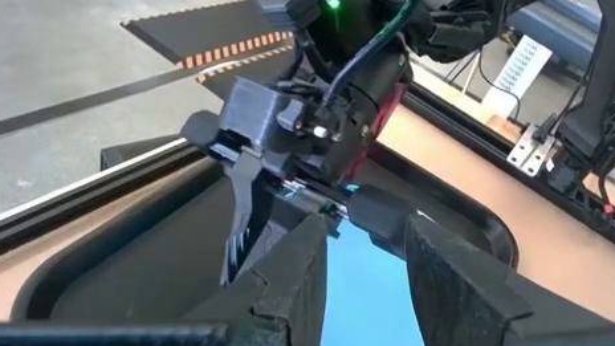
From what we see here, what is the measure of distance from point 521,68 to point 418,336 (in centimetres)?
239.1

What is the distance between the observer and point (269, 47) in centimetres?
261.0

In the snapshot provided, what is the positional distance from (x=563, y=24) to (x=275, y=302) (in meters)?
1.13

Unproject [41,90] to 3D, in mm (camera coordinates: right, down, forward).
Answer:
(-1102, -343, 1815)

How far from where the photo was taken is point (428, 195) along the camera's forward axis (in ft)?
1.94

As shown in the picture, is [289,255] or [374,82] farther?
[374,82]

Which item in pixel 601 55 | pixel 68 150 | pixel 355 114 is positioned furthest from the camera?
pixel 68 150

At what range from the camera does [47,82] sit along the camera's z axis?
1.86 meters

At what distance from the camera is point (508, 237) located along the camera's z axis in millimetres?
533

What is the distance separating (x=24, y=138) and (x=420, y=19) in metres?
1.73

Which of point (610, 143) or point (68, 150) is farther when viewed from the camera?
point (68, 150)

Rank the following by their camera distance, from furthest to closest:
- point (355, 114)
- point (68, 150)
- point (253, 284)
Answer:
point (68, 150)
point (355, 114)
point (253, 284)

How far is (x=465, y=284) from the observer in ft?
0.23

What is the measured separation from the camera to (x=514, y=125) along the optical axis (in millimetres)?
810

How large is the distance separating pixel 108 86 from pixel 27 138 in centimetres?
44.6

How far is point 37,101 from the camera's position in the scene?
1.76 m

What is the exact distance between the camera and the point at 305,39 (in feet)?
0.79

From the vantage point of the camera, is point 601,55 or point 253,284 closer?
point 253,284

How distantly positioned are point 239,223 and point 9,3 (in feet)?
8.53

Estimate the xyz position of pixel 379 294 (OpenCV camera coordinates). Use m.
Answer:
(0.073, 0.121, 0.429)

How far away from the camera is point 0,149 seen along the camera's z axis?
5.037 ft

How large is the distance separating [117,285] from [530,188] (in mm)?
605

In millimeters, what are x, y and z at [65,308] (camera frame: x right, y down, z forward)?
(-187, 105, 344)
